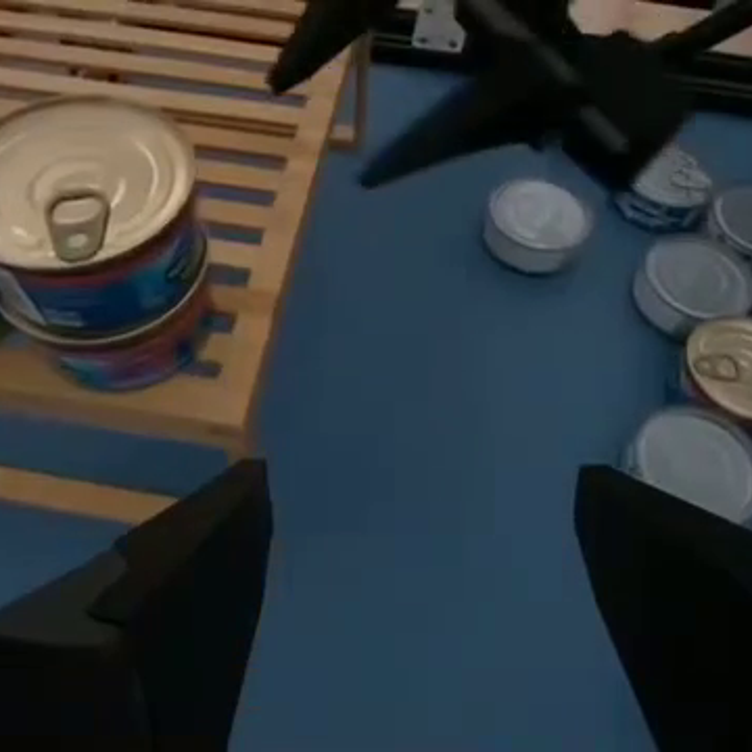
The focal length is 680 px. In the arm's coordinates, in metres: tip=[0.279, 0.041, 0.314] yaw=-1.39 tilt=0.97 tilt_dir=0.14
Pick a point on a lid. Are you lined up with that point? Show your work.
Lid: at (72, 178)
Where the gripper would land if lowered straight down: below the image
Error right in the image ≈ -0.110 m
Error up in the image ≈ 0.146 m
Image right, in the arm's axes = (cos(yaw), sin(yaw)) = (cos(-1.39), sin(-1.39)) = (0.180, -0.984)
Image up, in the arm's axes = (-sin(yaw), cos(yaw)) = (0.984, 0.180)
Move = error right × image right + error up × image up = -0.110 × (0.180, -0.984) + 0.146 × (0.984, 0.180) = (0.124, 0.135) m
Goal = tip + move = (0.279, 0.041) + (0.124, 0.135) = (0.403, 0.176) m
Distance to move = √(0.124² + 0.135²) = 0.183 m
Lined up (within 0.02 m)? 0.183 ≥ 0.02, so no
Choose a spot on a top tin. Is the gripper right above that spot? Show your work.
Top tin: at (748, 368)
Where the gripper would land if lowered straight down: below the image
Error right in the image ≈ 0.266 m
Error up in the image ≈ 0.225 m
Image right, in the arm's axes = (cos(yaw), sin(yaw)) = (cos(-1.39), sin(-1.39)) = (0.180, -0.984)
Image up, in the arm's axes = (-sin(yaw), cos(yaw)) = (0.984, 0.180)
Move = error right × image right + error up × image up = 0.266 × (0.180, -0.984) + 0.225 × (0.984, 0.180) = (0.269, -0.221) m
Goal = tip + move = (0.279, 0.041) + (0.269, -0.221) = (0.548, -0.180) m
Distance to move = √(0.269² + (-0.221)²) = 0.348 m
Lined up (within 0.02 m)? 0.348 ≥ 0.02, so no
